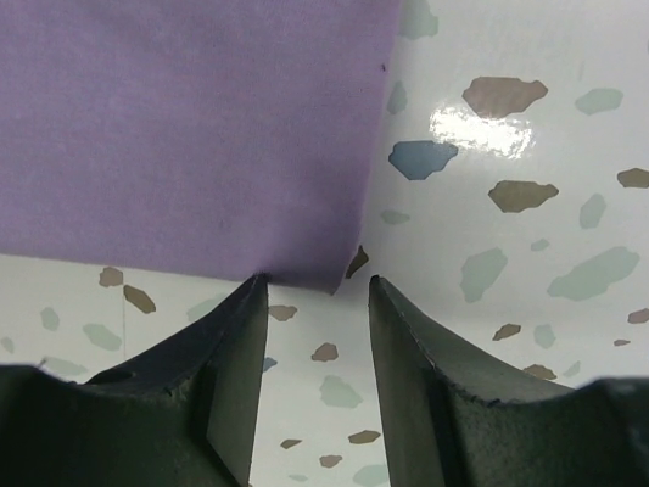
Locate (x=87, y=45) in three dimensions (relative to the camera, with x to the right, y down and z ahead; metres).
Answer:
(-0.059, -0.049, 0.117)

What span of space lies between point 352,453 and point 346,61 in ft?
0.544

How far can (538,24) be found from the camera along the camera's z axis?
0.116 metres

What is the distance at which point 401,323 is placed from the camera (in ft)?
0.339

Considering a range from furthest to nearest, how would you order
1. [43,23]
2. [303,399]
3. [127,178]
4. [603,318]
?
1. [303,399]
2. [603,318]
3. [127,178]
4. [43,23]

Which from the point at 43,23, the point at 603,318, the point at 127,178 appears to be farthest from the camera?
the point at 603,318

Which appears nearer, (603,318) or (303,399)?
(603,318)

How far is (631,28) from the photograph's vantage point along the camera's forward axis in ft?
0.377

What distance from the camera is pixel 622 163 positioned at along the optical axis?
0.133 meters

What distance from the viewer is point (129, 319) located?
0.176 m

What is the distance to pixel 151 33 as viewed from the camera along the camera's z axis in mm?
114

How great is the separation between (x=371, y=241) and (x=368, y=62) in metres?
0.055

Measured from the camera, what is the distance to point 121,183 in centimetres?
13.9

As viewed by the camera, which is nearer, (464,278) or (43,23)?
(43,23)

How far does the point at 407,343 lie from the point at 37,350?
163 mm

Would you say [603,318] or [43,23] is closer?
[43,23]

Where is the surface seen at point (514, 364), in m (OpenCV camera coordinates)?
(0.070, 0.045, 0.177)

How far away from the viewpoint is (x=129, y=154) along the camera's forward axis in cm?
13.4

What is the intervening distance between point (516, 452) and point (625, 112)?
0.114m

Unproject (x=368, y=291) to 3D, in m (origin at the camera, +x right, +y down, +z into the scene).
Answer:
(0.015, 0.016, 0.163)

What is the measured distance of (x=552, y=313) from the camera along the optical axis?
6.44 inches

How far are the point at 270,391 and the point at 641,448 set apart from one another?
0.173 metres

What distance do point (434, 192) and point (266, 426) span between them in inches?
4.95
